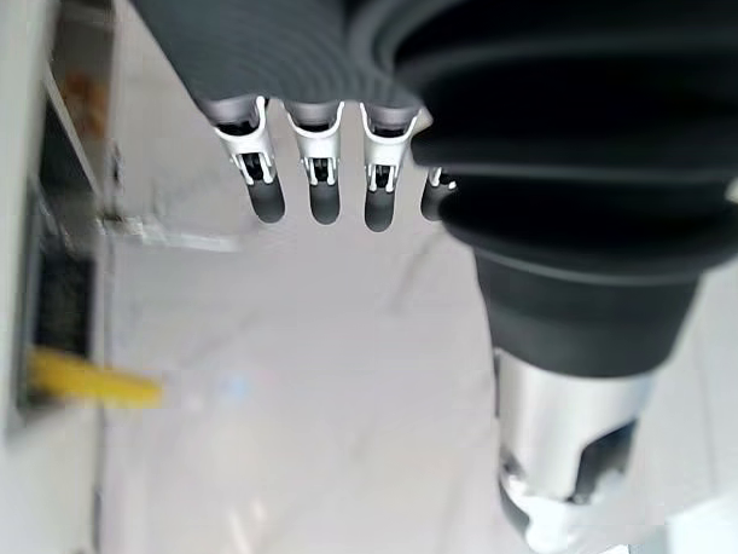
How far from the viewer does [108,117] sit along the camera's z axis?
0.698m

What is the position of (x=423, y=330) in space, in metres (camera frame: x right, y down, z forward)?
(0.147, 0.147, 0.999)

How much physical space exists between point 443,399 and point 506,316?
1002mm

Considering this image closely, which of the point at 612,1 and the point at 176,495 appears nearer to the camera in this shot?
the point at 612,1

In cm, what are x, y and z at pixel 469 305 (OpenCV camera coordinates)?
(28.9, 8.3, 106.4)

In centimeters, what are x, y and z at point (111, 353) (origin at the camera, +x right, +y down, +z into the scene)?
(-49.7, 15.0, 73.5)

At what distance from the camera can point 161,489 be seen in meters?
0.729

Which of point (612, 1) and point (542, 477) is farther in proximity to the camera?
point (542, 477)

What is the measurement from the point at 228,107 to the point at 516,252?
0.085 meters

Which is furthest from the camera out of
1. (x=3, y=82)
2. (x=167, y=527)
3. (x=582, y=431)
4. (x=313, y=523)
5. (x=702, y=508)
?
(x=702, y=508)

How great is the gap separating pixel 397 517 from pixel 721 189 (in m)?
1.048

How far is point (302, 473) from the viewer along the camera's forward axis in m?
0.834

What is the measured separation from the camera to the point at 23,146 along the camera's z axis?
0.318 meters

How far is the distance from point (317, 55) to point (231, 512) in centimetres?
92.5

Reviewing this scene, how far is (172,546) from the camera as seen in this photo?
0.719 metres

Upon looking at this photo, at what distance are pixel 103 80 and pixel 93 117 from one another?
0.247 ft

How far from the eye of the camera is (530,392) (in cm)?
6.3

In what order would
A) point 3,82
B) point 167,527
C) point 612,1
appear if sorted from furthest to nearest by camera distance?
point 167,527 > point 3,82 > point 612,1

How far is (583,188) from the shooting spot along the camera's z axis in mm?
49

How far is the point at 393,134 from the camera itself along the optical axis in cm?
12.4

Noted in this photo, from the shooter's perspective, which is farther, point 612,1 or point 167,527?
point 167,527

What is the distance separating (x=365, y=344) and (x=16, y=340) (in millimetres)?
693

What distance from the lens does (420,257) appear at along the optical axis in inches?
40.61
